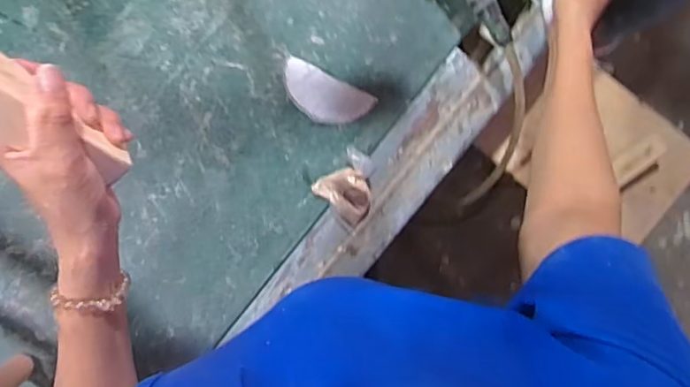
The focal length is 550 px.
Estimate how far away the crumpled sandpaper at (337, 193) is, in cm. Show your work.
Endpoints: (320, 177), (364, 218)
True size ≈ 7.3 cm
Size in the image = √((364 - 320)² + (218 - 177)²) = 60 px
Depth = focal length · true size / size in the image = 550 · 7.3 / 60 = 66.9 cm
